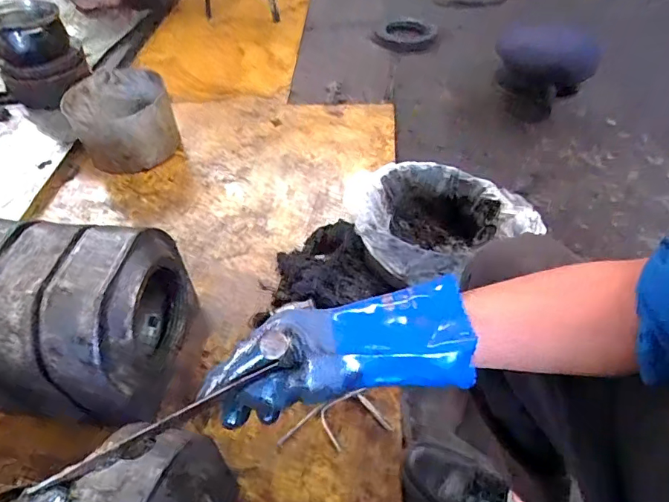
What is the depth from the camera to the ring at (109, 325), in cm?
83.7
